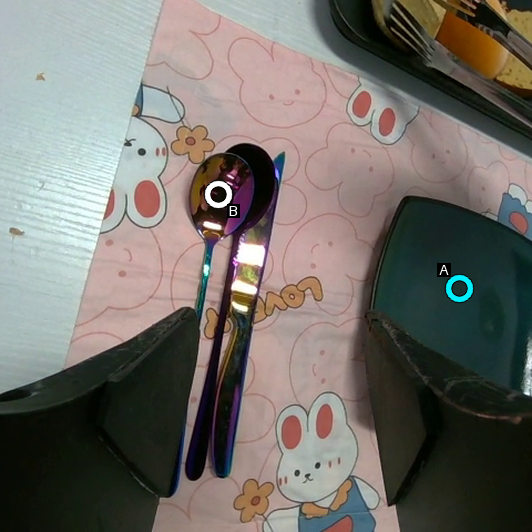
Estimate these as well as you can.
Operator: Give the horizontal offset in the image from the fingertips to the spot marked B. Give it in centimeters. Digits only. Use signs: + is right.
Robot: -4.0
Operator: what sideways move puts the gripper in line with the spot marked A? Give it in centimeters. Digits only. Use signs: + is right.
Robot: 13.8
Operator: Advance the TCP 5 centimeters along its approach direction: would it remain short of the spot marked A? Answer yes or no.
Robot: Yes
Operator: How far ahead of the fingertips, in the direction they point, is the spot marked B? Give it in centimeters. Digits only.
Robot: 11.5
